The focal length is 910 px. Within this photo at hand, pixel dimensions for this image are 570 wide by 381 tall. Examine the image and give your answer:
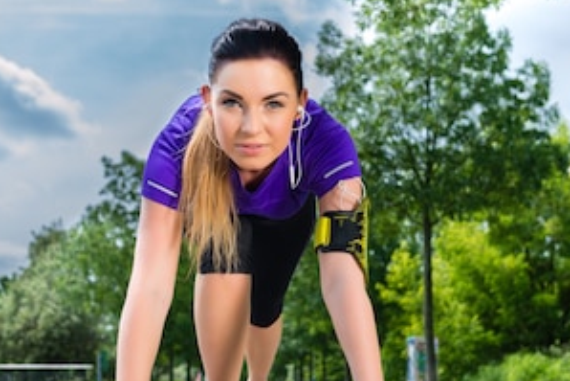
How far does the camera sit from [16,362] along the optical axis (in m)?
46.7

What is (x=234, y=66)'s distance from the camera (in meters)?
3.13

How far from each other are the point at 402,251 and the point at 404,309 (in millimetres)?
2205

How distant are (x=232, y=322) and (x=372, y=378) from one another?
92cm

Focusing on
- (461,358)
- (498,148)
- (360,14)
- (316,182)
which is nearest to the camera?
(316,182)

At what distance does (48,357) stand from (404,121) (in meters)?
31.1

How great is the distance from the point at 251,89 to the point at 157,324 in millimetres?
874

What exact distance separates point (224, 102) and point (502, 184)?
18266mm

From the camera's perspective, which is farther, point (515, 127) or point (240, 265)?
point (515, 127)

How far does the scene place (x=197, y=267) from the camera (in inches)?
148

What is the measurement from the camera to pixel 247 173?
3549 millimetres

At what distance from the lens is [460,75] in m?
21.3

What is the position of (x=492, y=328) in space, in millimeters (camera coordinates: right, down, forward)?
(7833, 5213, 34316)

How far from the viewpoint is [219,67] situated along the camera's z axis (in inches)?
125

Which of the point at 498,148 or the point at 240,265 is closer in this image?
the point at 240,265

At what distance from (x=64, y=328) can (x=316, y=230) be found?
147 ft

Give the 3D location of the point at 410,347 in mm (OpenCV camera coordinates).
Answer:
(2938, 3685, 21233)

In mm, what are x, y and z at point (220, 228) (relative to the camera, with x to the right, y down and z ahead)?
(-244, 146, 3434)

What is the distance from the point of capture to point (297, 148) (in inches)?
136

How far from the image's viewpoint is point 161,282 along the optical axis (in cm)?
315

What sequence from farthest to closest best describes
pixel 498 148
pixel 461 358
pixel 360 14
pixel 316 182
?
pixel 461 358, pixel 498 148, pixel 360 14, pixel 316 182

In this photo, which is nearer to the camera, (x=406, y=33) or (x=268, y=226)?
(x=268, y=226)

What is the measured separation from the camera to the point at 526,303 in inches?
1329
